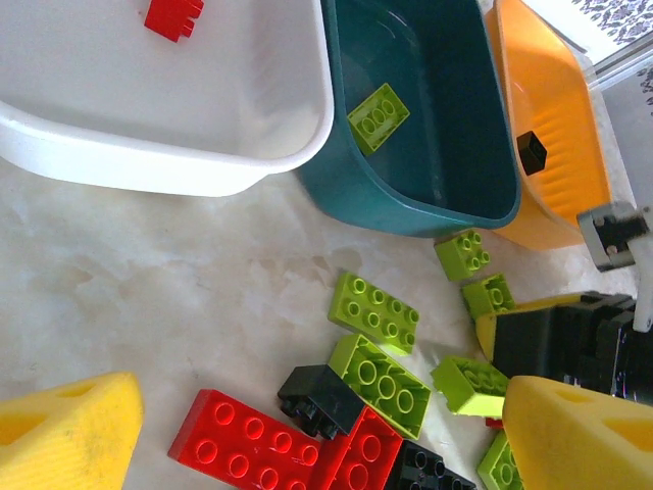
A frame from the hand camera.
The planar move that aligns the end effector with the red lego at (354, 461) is 17 millimeters to the right and 118 millimeters down.
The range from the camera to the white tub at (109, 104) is 206 millimeters.
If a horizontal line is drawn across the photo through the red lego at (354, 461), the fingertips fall above it.
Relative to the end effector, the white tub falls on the left.
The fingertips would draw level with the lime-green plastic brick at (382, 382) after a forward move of 109 millimeters.
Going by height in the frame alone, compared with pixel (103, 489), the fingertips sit higher.
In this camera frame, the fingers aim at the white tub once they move up.
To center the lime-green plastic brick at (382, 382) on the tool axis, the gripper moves 35 millimeters to the right and 103 millimeters down.
